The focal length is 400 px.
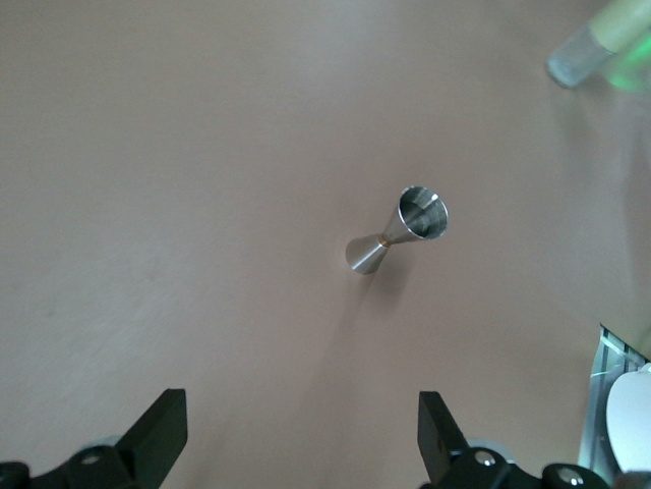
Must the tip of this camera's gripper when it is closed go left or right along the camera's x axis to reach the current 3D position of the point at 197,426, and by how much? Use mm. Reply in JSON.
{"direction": "left", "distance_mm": 94}

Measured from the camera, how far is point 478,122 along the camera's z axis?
57.0 cm

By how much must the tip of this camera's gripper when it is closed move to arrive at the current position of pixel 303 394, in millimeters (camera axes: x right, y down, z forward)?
(-13, 68, 187)

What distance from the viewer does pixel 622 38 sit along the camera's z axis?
2.003ft

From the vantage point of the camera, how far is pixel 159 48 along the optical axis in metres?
0.41

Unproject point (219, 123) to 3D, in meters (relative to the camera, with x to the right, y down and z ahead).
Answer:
(-0.115, -0.130, 0.410)

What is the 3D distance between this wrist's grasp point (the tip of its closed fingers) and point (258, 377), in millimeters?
191

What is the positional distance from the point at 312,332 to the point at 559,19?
816 mm

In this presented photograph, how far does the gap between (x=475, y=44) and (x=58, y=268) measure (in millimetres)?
657

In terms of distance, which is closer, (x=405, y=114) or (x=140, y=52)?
(x=140, y=52)

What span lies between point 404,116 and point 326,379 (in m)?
0.35

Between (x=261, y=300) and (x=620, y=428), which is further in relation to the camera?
(x=620, y=428)

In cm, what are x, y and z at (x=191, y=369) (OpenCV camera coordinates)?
(-11.4, 10.0, 32.4)

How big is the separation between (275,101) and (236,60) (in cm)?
6.4

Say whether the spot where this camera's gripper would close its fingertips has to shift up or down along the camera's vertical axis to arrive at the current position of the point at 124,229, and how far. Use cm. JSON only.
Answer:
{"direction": "up", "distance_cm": 7.9}

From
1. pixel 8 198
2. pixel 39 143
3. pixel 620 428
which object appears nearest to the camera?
pixel 8 198

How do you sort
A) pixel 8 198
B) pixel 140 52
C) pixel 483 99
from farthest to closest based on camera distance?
pixel 483 99
pixel 140 52
pixel 8 198

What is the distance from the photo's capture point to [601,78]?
0.75 metres

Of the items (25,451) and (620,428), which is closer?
(25,451)

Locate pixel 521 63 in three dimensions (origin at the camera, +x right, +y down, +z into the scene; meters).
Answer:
(0.328, -0.315, 0.666)

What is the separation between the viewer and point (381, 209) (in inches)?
17.83

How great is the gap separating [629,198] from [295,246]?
601mm

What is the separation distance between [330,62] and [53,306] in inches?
15.93

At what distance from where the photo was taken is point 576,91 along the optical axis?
2.314 feet

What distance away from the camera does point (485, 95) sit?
0.60 metres

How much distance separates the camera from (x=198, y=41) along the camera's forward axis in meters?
0.43

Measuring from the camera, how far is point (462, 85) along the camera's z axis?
0.59 meters
